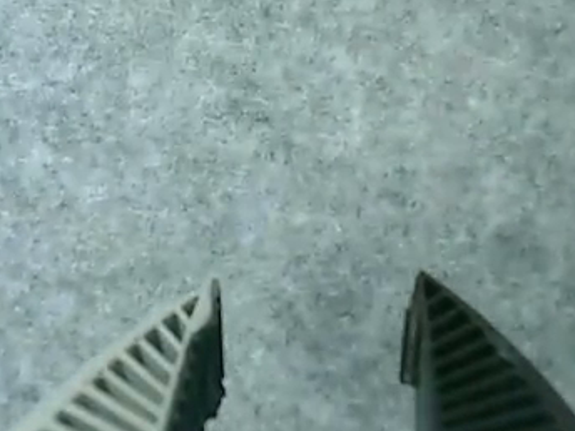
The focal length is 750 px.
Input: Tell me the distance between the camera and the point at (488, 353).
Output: Around 0.111 m.
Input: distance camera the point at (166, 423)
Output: Around 0.098 m.
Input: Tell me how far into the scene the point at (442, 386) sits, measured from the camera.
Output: Around 0.106 m.
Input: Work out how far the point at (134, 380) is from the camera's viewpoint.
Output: Around 0.105 m.
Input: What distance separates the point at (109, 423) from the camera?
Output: Around 0.097 m.
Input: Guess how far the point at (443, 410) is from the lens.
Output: Around 0.100 m.
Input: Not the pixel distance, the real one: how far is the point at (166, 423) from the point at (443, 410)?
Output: Around 0.037 m.
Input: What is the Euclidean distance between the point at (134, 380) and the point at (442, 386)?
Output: Around 0.043 m.
